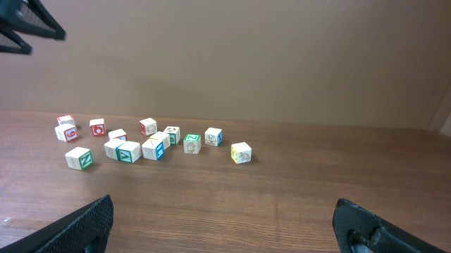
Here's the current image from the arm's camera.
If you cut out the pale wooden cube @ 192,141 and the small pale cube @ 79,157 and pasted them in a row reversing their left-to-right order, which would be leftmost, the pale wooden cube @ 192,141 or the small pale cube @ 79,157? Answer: the pale wooden cube
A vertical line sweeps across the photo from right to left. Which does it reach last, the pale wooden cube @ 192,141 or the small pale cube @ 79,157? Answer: the small pale cube
